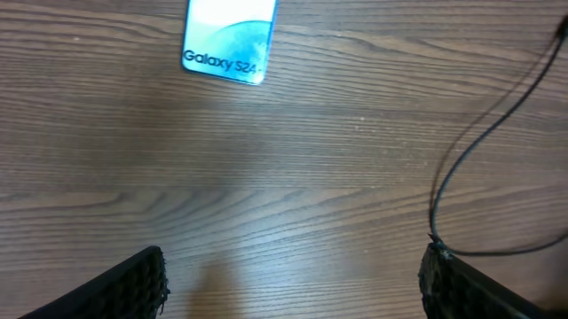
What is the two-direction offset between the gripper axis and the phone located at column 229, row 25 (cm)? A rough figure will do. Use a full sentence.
To line the gripper up with the phone located at column 229, row 25 in its own frame, it should move 5cm left and 7cm up.
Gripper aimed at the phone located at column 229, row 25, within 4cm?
No
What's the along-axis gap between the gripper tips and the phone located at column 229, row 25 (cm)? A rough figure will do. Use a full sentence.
Depth-wise, along the approach, the phone located at column 229, row 25 lies in front of the fingers by 21cm.
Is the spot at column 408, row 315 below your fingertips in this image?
Yes.
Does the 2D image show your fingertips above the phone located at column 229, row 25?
No.
